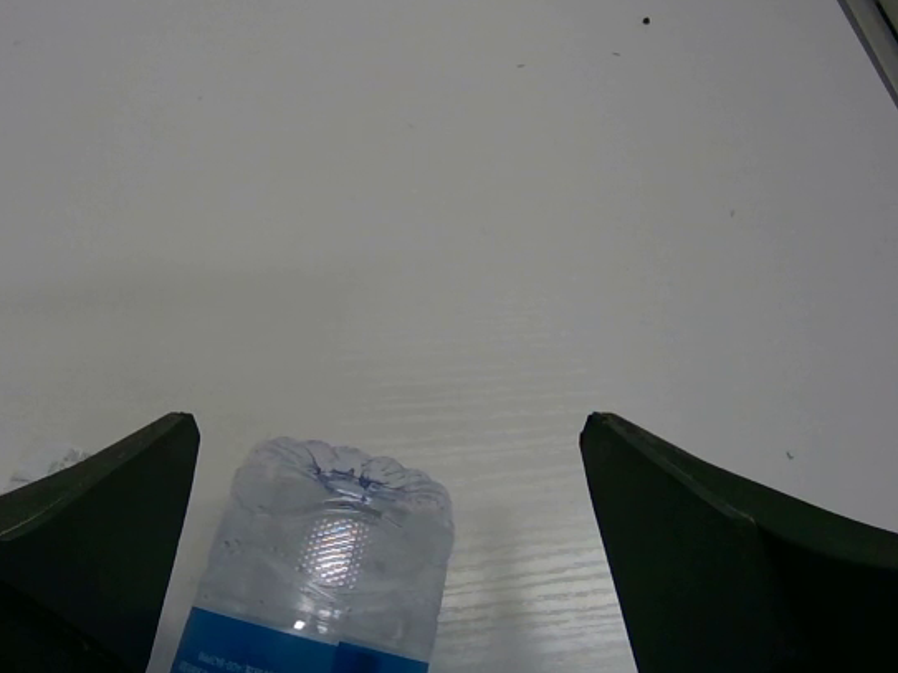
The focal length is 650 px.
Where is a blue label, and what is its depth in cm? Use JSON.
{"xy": [240, 672], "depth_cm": 13.7}
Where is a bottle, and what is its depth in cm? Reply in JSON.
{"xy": [310, 630], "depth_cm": 14.3}
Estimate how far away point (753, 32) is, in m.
0.308
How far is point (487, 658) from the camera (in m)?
0.191
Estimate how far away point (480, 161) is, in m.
0.272
